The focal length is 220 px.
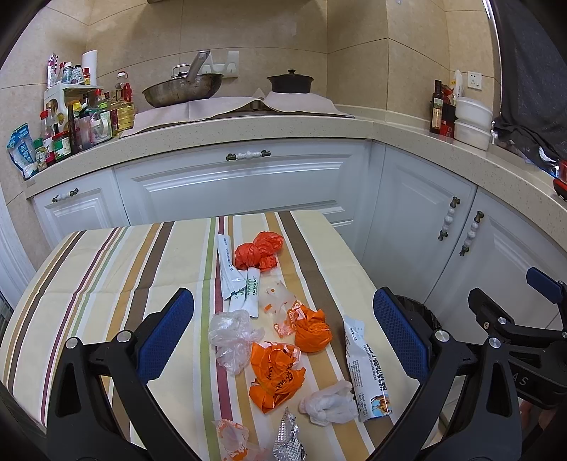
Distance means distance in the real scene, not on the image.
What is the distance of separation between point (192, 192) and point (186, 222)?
11.9 cm

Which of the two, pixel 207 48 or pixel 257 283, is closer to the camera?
pixel 257 283

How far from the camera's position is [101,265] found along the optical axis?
1.124ft

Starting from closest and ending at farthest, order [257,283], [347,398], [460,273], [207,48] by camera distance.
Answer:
[347,398] < [257,283] < [460,273] < [207,48]

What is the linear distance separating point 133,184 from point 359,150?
2.336 feet

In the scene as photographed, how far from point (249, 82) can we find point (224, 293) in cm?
103.6

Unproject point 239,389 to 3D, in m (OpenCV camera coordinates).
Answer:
(-0.049, 0.176, 0.191)

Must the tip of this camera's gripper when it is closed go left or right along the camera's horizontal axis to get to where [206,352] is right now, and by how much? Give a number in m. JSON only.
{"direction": "left", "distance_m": 0.097}

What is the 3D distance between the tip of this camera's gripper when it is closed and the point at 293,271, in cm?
23.0

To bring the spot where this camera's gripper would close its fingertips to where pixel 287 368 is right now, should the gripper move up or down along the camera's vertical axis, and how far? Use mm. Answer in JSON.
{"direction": "down", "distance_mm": 105}

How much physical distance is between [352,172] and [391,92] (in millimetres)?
380

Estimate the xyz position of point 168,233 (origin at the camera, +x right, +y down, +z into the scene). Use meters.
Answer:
(-0.266, 0.009, 0.452)

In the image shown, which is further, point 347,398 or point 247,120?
point 247,120

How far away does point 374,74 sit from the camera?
0.671 metres

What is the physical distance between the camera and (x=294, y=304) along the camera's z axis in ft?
0.906

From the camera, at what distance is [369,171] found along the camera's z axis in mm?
721

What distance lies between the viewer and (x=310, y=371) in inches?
8.34

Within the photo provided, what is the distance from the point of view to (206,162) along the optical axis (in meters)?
0.542

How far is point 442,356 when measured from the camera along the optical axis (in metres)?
0.051

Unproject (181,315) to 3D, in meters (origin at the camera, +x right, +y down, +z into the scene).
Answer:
(-0.052, 0.044, 0.096)

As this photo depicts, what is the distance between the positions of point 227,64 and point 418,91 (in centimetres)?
86.1

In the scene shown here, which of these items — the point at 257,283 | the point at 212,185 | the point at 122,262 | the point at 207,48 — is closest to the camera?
the point at 257,283

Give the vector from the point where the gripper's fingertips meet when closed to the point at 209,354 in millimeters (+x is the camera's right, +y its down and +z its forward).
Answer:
(-92, 119, 96)

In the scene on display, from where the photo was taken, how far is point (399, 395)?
16.9cm

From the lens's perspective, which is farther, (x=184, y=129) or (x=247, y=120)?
(x=247, y=120)

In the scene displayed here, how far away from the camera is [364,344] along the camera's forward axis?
8.30 inches

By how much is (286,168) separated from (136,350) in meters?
0.619
